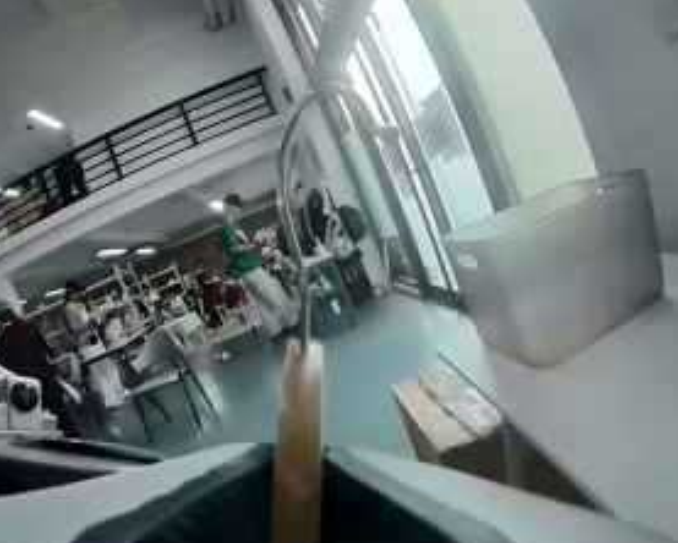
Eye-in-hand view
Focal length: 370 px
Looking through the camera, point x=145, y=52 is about 421.9 centimeters away.
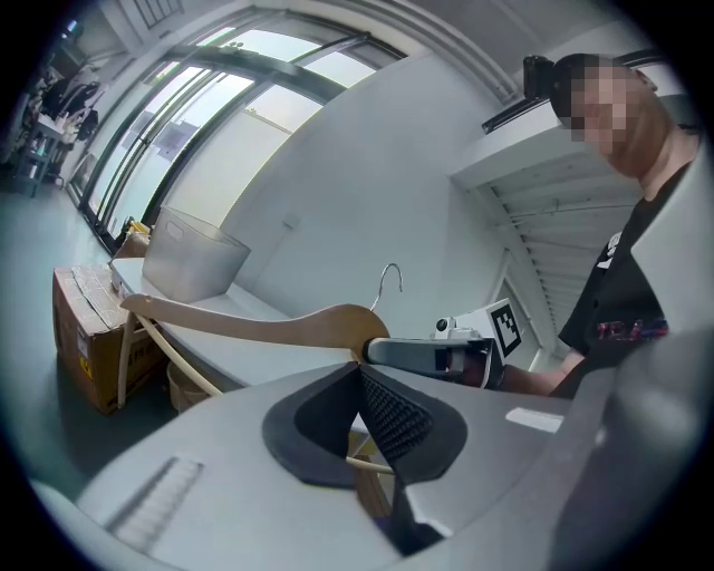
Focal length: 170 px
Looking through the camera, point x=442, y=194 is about 125.4 centimeters away.
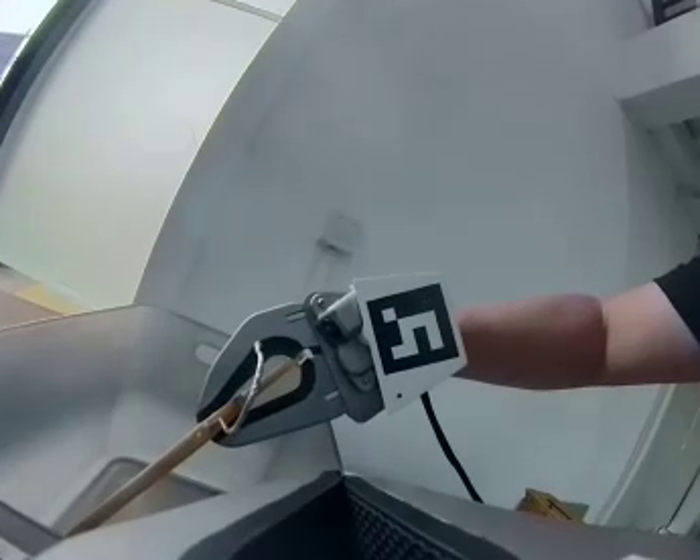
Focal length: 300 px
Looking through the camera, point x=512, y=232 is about 85.3 centimeters away.
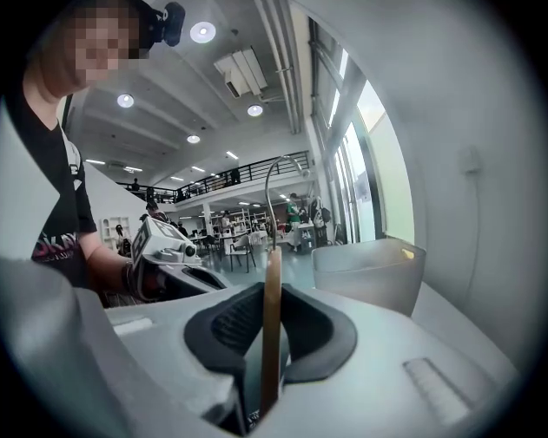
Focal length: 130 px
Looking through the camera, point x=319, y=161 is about 392.0 centimeters away.
